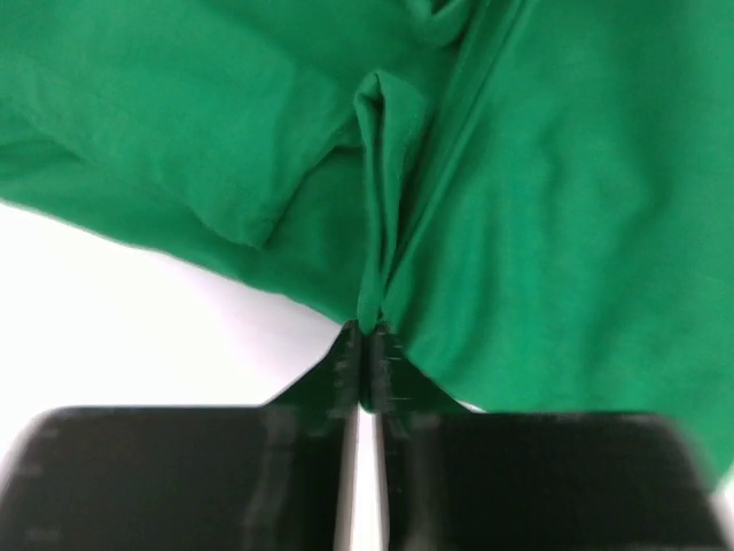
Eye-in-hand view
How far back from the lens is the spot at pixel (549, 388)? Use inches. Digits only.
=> 6.8
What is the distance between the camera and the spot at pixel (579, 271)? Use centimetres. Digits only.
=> 16.6
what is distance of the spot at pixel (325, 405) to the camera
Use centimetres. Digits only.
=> 8.0
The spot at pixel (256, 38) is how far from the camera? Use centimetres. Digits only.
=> 16.6
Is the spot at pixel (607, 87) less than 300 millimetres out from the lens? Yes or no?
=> yes
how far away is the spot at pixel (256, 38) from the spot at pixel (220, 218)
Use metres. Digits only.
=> 0.069
